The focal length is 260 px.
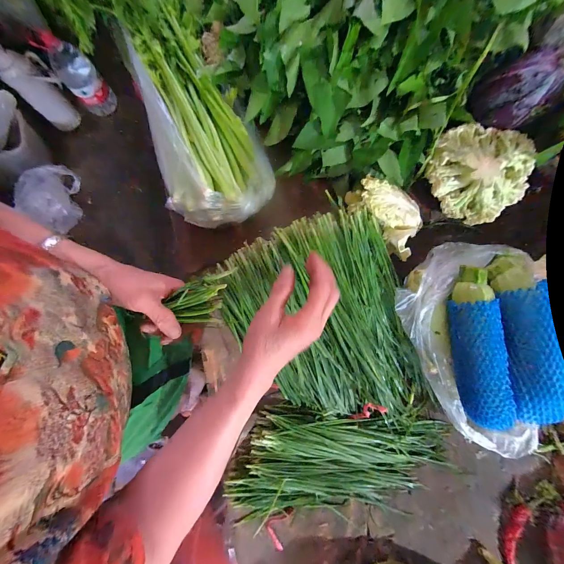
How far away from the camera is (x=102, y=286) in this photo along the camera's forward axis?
0.30m

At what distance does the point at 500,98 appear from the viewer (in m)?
0.38

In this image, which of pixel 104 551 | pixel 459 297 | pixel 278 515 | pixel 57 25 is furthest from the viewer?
pixel 57 25

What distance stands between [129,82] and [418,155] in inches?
61.92

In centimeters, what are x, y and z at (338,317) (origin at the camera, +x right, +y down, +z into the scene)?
(8.3, 5.2, 38.1)

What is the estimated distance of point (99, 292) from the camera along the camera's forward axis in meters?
0.29

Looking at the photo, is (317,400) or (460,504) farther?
(460,504)

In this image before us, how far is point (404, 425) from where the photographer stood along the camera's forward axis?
418mm

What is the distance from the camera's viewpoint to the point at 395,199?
0.39 metres

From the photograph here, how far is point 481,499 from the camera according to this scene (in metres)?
0.43

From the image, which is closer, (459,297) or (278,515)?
(459,297)

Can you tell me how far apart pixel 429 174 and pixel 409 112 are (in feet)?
0.34

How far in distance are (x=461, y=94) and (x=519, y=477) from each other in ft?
2.01

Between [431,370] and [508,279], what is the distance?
0.17 meters

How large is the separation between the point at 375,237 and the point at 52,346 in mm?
411

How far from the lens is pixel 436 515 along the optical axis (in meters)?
0.43

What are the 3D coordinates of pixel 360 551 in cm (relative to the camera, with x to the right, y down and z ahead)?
(12.6, 43.1, 41.4)

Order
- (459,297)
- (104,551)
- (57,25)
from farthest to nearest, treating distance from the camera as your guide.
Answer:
1. (57,25)
2. (459,297)
3. (104,551)

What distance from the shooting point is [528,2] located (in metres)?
0.33

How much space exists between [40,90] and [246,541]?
6.276ft

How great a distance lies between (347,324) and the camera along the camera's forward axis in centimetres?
38.2

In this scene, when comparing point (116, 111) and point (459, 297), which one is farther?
point (116, 111)

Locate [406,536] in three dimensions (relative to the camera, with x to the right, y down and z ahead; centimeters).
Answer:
(20.4, 41.8, 42.5)
